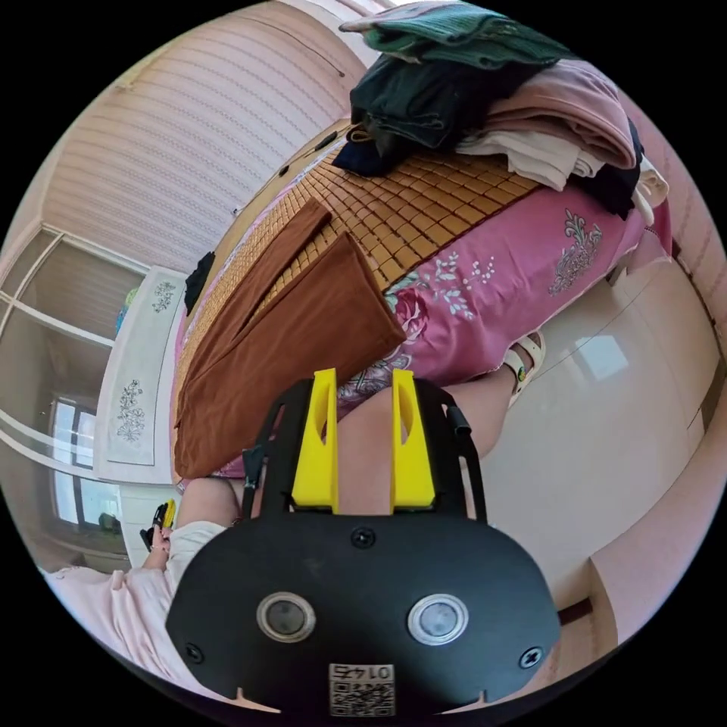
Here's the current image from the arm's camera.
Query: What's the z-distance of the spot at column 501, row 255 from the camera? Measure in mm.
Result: 169 millimetres from the camera.
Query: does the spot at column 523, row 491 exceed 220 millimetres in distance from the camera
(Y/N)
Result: Y
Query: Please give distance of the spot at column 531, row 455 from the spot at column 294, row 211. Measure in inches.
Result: I get 37 inches.
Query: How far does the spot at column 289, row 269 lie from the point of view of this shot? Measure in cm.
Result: Looks like 37 centimetres.
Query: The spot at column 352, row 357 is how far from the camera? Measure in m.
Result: Depth: 0.23 metres.
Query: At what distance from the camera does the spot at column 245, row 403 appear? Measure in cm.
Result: Estimated at 34 centimetres.
